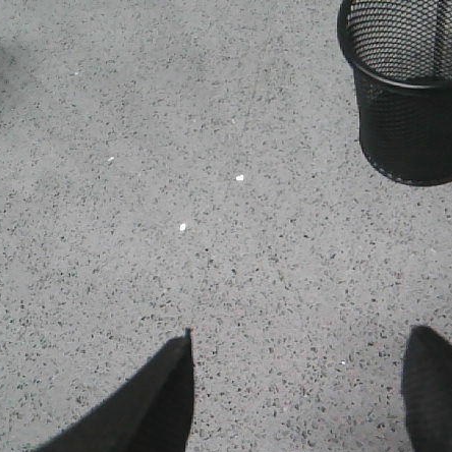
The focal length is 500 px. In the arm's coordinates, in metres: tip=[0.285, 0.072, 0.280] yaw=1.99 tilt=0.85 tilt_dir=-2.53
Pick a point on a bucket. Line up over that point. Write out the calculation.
Bucket: pixel (434, 113)
Spot straight below the gripper: (371, 432)
Gap right in the picture ≈ 0.051 m
Gap up in the picture ≈ 0.134 m
Picture right, in the arm's axes = (cos(yaw), sin(yaw)) = (cos(1.99), sin(1.99)) = (-0.407, 0.913)
Picture up, in the arm's axes = (-sin(yaw), cos(yaw)) = (-0.913, -0.407)
Move = gap right · picture right + gap up · picture up = 0.051 · (-0.407, 0.913) + 0.134 · (-0.913, -0.407) = (-0.143, -0.008) m
New position = tip + move = (0.285, 0.072) + (-0.143, -0.008) = (0.142, 0.064) m
Distance to move = √((-0.143)² + (-0.008)²) = 0.143 m
Already lined up (within 0.02 m)? 0.143 ≥ 0.02, so no
